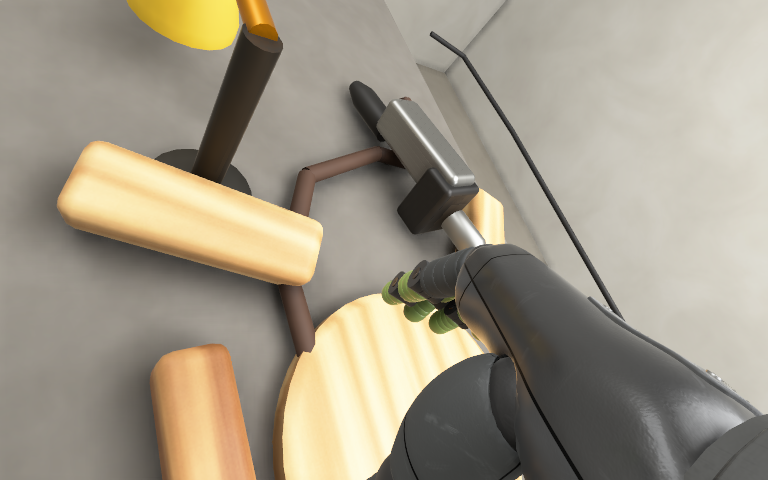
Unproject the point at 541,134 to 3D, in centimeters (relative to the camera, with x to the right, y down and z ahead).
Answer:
(96.0, -64.3, 233.1)

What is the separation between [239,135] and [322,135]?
0.23 meters

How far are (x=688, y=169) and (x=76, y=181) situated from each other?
2.27 meters

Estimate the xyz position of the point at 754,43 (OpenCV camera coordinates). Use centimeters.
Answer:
(156.2, -82.8, 161.2)

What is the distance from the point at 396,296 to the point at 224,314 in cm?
20.5

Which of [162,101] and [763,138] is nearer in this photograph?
[162,101]

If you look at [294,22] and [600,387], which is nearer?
[600,387]

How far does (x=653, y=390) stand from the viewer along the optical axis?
0.07m

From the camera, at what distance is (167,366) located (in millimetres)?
255

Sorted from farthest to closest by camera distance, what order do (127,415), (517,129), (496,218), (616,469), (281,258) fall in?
1. (517,129)
2. (496,218)
3. (281,258)
4. (127,415)
5. (616,469)

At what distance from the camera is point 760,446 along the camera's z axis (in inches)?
2.06

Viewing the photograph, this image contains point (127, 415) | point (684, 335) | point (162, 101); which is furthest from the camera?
point (684, 335)

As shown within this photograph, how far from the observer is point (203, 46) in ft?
1.26

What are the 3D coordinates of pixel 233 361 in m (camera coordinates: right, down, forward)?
(-0.128, 0.104, 0.326)

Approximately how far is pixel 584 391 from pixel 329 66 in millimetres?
649

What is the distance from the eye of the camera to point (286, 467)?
28.9 cm

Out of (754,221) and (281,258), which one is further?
(754,221)

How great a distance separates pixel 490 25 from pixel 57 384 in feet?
9.59

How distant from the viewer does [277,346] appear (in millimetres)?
354

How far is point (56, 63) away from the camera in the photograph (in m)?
0.36

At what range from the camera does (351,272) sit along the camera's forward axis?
0.45 metres

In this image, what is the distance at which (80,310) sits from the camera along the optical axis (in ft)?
0.93

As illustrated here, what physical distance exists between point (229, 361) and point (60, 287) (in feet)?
0.45
